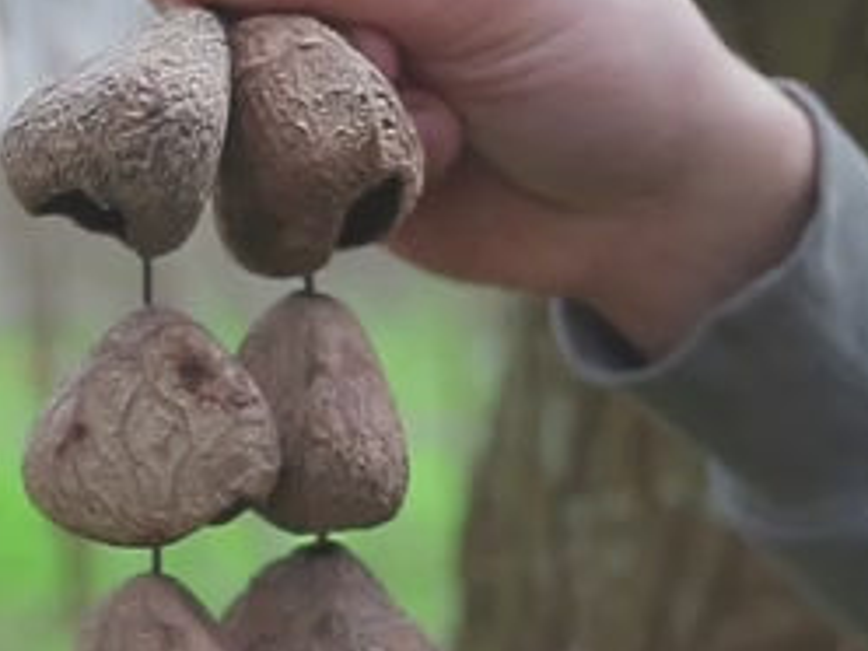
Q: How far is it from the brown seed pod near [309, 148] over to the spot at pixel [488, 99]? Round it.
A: 7 inches
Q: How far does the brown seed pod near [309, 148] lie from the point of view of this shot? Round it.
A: I'd say 29 inches.
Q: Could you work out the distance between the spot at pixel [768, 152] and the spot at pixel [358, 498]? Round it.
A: It comes to 10 inches.
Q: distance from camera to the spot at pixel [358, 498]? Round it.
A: Its depth is about 30 inches.
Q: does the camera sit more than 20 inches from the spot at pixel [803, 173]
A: yes
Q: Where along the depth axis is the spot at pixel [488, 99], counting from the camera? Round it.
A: I'd say 36 inches.
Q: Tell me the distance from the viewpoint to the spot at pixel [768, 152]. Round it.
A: 39 inches or so.
